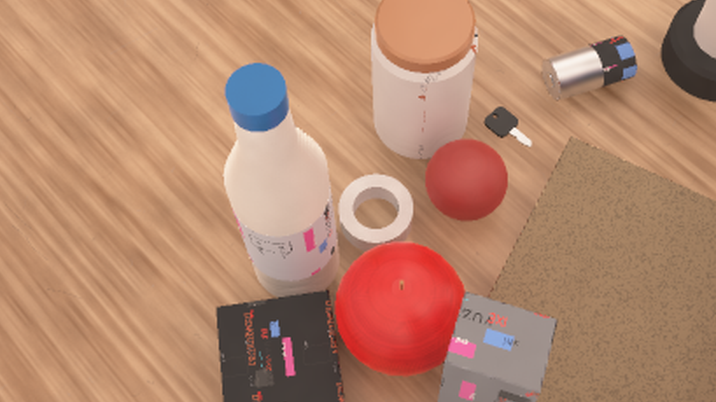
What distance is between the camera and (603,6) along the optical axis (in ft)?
2.489

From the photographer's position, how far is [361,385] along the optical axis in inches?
25.24

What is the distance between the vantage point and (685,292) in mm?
637

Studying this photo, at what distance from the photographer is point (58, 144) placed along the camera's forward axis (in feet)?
2.371

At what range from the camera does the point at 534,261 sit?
0.649 m

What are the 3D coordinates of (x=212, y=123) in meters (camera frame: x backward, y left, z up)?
(-0.726, 0.110, 0.059)

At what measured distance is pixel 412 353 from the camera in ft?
1.926

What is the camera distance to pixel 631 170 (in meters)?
0.674

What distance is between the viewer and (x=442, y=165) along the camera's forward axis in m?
0.649

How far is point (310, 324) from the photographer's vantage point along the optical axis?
630 mm
